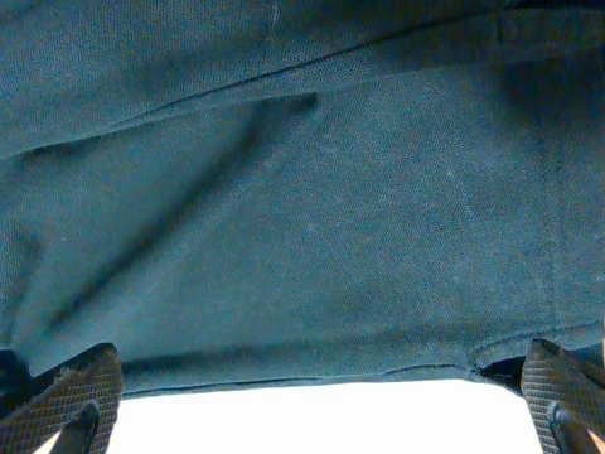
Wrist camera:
(1) i need the depth for the dark fabric located at 267,191
Report lengths in mm. Answer in JSON.
Solution: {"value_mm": 157}
(2) Determine whether the gripper is lined up with the dark fabric located at 267,191 to a tolerance of 50 mm. Answer in JSON.
Solution: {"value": true}
